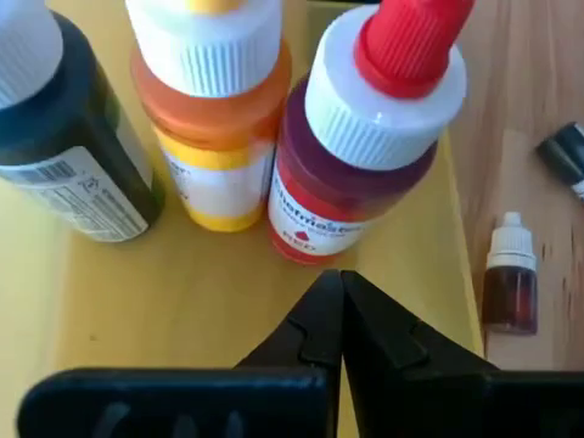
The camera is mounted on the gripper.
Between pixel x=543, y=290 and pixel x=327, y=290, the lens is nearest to pixel x=327, y=290.
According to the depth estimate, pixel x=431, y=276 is 152 millimeters from the camera.
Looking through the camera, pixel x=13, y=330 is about 132 millimeters away.
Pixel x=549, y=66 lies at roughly 192 millimeters from the camera.
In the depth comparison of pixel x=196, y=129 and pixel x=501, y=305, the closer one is pixel x=196, y=129.
